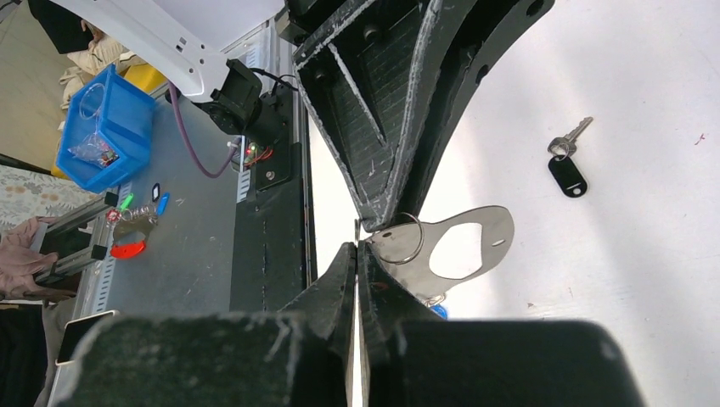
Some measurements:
1. depth from camera for point [275, 159]
Measure in cm. A rough figure will do. Don't use digits.
Fifty-eight centimetres
2. So which is further, point [59, 271] or point [177, 248]?
Point [59, 271]
3. Check whether the camera can see a blue bin.
Yes
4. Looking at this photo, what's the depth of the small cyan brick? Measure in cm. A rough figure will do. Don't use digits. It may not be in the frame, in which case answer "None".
None
